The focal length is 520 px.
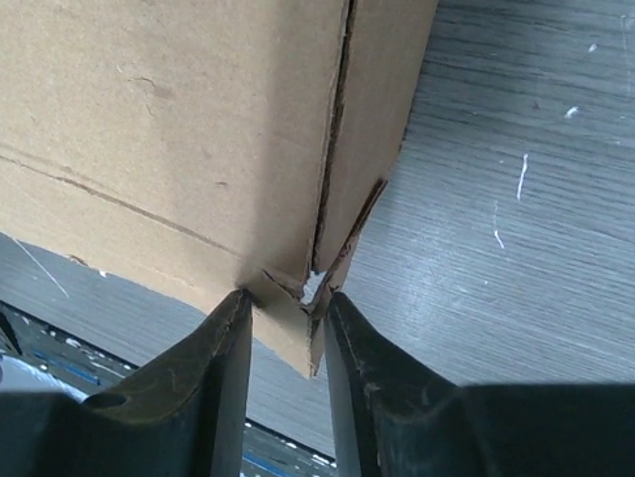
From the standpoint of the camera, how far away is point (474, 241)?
183mm

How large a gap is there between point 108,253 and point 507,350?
16.0 centimetres

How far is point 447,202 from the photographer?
0.18 m

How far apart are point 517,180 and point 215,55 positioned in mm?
103

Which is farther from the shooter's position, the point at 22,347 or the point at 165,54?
the point at 22,347

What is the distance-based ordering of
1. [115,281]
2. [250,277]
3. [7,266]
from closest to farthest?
[250,277]
[115,281]
[7,266]

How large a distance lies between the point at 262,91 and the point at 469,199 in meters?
0.10

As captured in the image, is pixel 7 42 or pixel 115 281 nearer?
pixel 7 42

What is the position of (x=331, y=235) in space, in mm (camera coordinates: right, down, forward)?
(3, -1, 125)

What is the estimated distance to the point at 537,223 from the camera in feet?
0.55

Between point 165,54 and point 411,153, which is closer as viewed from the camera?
point 165,54

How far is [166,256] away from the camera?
15.1cm

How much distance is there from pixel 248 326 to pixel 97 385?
16.27 inches

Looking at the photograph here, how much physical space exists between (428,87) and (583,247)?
0.235ft

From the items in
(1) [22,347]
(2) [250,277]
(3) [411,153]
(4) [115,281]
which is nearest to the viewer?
(2) [250,277]

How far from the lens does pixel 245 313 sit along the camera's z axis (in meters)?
0.13

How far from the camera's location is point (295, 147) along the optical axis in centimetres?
10.6

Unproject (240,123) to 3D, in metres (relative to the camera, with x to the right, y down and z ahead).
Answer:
(-0.016, -0.024, 0.108)

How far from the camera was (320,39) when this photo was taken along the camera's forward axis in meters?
0.09

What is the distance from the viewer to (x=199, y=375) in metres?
0.08

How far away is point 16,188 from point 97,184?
42 millimetres

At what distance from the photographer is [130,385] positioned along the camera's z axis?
7.8cm

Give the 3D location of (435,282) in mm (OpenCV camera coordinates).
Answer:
(46, 17, 205)
